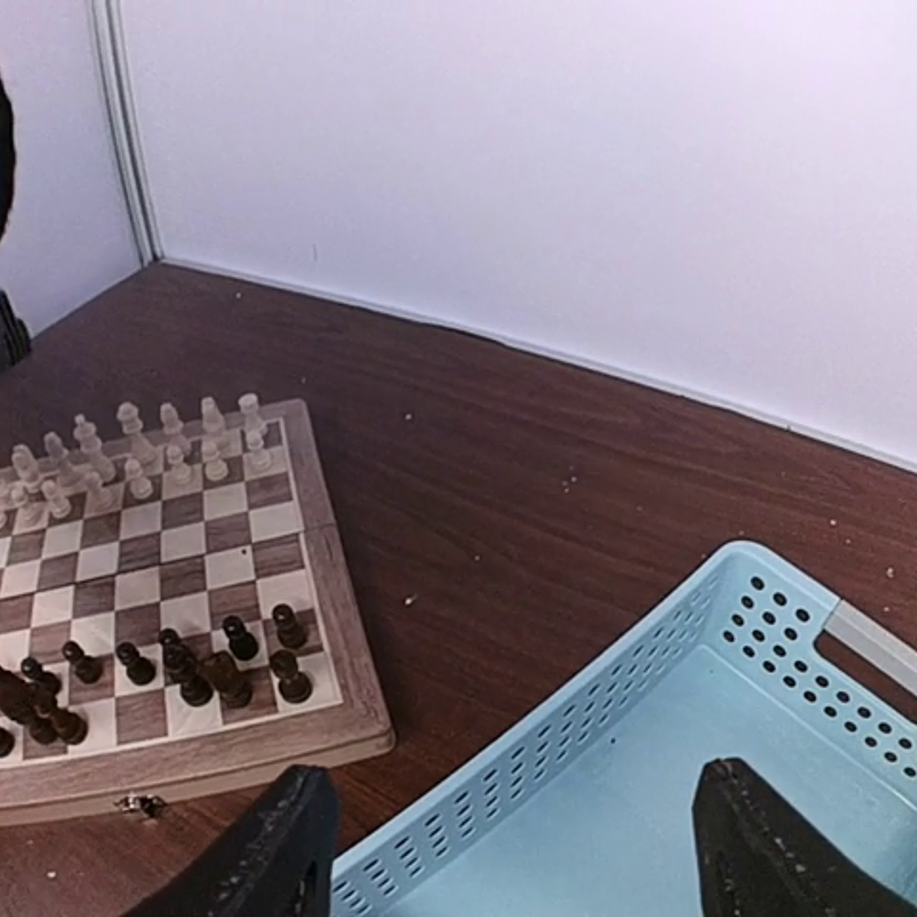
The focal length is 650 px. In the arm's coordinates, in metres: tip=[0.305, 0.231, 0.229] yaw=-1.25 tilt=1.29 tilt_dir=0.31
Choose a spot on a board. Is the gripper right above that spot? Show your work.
Board: pixel (193, 554)
Spot straight below the gripper: below the image
Offset right in the image: about -0.193 m
Offset up in the image: about 0.208 m
Image right, in the arm's axes = (cos(yaw), sin(yaw)) = (cos(-1.25), sin(-1.25)) = (0.315, -0.949)
Image up, in the arm's axes = (-sin(yaw), cos(yaw)) = (0.949, 0.315)
Move = offset right * image right + offset up * image up = -0.193 * (0.315, -0.949) + 0.208 * (0.949, 0.315) = (0.137, 0.249) m
Target = tip + move = (0.305, 0.231) + (0.137, 0.249) = (0.442, 0.480) m
Distance to move = sqrt(0.137^2 + 0.249^2) = 0.284 m
Lined up (within 0.02 m)? 0.284 >= 0.02, so no
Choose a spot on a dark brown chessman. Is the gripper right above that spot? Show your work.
Dark brown chessman: pixel (291, 635)
Spot straight below the gripper: below the image
Offset right in the image: about -0.113 m
Offset up in the image: about 0.150 m
Image right, in the arm's axes = (cos(yaw), sin(yaw)) = (cos(-1.25), sin(-1.25)) = (0.315, -0.949)
Image up, in the arm's axes = (-sin(yaw), cos(yaw)) = (0.949, 0.315)
Move = offset right * image right + offset up * image up = -0.113 * (0.315, -0.949) + 0.150 * (0.949, 0.315) = (0.107, 0.154) m
Target = tip + move = (0.305, 0.231) + (0.107, 0.154) = (0.412, 0.385) m
Distance to move = sqrt(0.107^2 + 0.154^2) = 0.188 m
Lined up (within 0.02 m)? 0.188 >= 0.02, so no
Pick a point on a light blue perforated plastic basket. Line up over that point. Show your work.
Light blue perforated plastic basket: pixel (566, 820)
Spot straight below the gripper: below the image
Offset right in the image: about 0.028 m
Offset up in the image: about 0.066 m
Image right, in the arm's axes = (cos(yaw), sin(yaw)) = (cos(-1.25), sin(-1.25)) = (0.315, -0.949)
Image up, in the arm's axes = (-sin(yaw), cos(yaw)) = (0.949, 0.315)
Move = offset right * image right + offset up * image up = 0.028 * (0.315, -0.949) + 0.066 * (0.949, 0.315) = (0.071, -0.006) m
Target = tip + move = (0.305, 0.231) + (0.071, -0.006) = (0.376, 0.225) m
Distance to move = sqrt(0.071^2 + (-0.006)^2) = 0.071 m
Lined up before the move (within 0.02 m)? 0.071 >= 0.02, so no
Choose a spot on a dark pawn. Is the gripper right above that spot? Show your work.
Dark pawn: pixel (295, 686)
Spot straight below the gripper: below the image
Offset right in the image: about -0.106 m
Offset up in the image: about 0.121 m
Image right, in the arm's axes = (cos(yaw), sin(yaw)) = (cos(-1.25), sin(-1.25)) = (0.315, -0.949)
Image up, in the arm's axes = (-sin(yaw), cos(yaw)) = (0.949, 0.315)
Move = offset right * image right + offset up * image up = -0.106 * (0.315, -0.949) + 0.121 * (0.949, 0.315) = (0.081, 0.139) m
Target = tip + move = (0.305, 0.231) + (0.081, 0.139) = (0.386, 0.370) m
Distance to move = sqrt(0.081^2 + 0.139^2) = 0.161 m
Lined up (within 0.02 m)? 0.161 >= 0.02, so no
